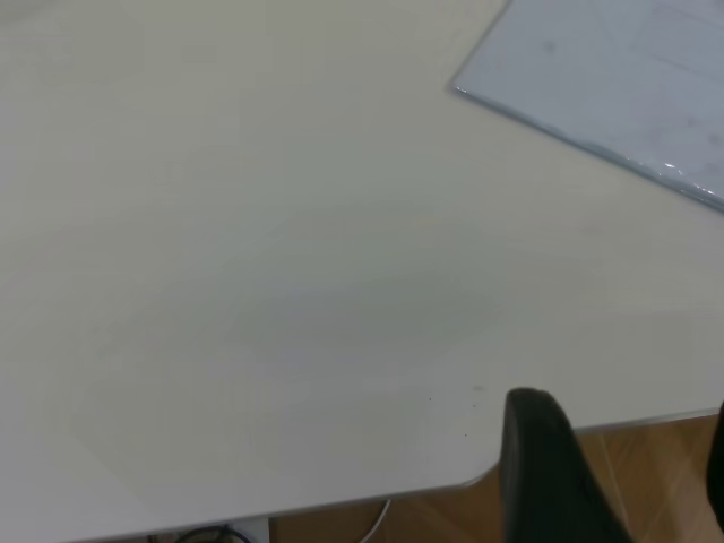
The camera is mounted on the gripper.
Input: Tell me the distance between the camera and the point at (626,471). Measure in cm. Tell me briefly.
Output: 121.9 cm.
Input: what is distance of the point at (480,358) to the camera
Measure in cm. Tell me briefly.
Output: Close to 45.9 cm.
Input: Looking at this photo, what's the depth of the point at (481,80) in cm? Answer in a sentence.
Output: The depth is 55.2 cm.
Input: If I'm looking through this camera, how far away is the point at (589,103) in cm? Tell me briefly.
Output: Looks like 54.0 cm.
